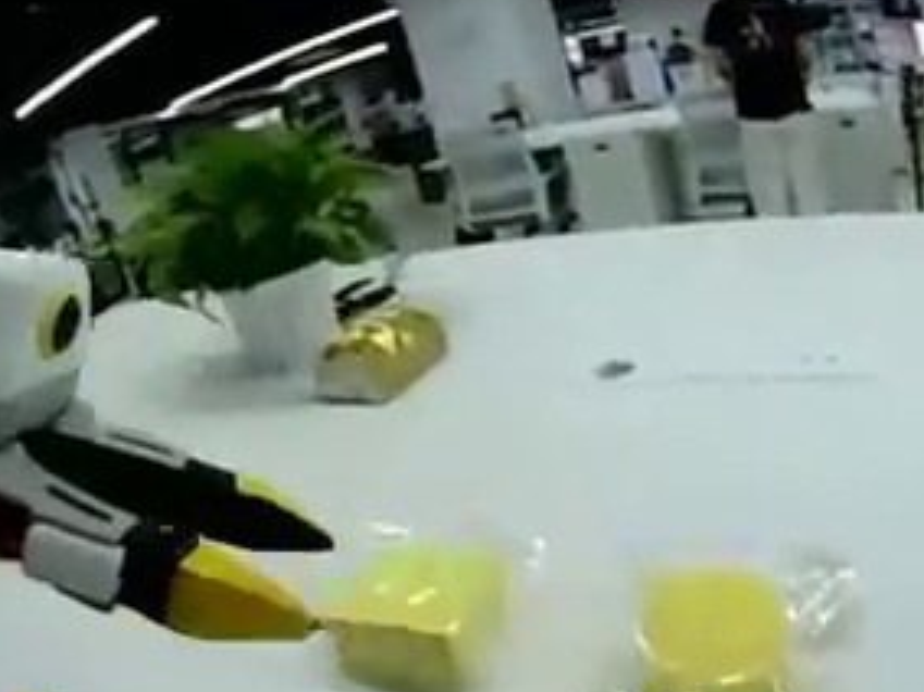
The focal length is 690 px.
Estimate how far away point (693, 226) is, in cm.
103.1
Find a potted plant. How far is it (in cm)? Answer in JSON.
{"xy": [259, 210], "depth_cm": 81.1}
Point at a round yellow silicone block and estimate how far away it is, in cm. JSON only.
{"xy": [716, 631], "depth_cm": 27.1}
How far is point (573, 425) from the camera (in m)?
0.567
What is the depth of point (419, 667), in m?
0.346
